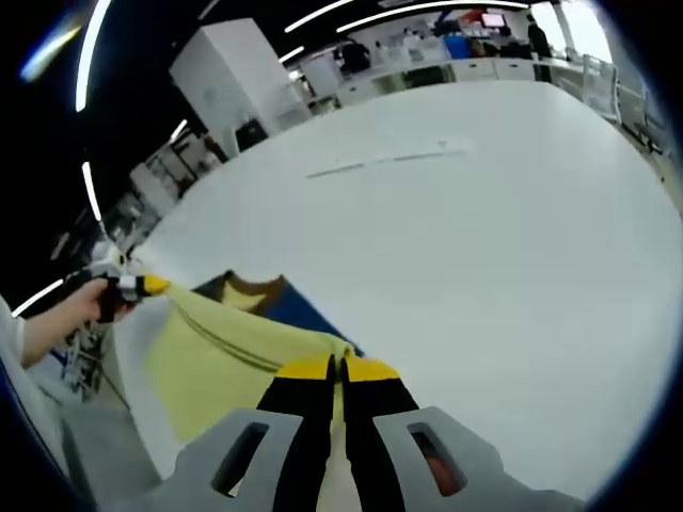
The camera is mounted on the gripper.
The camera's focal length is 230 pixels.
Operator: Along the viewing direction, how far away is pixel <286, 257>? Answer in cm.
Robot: Roughly 27.9 cm
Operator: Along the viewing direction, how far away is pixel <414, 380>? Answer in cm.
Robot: Roughly 12.8 cm
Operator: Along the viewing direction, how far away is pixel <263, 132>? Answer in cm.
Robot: Roughly 238.5 cm
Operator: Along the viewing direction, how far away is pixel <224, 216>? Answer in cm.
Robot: Roughly 52.4 cm
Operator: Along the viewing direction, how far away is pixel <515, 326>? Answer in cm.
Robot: Roughly 11.4 cm
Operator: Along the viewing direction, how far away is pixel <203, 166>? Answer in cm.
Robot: Roughly 571.6 cm
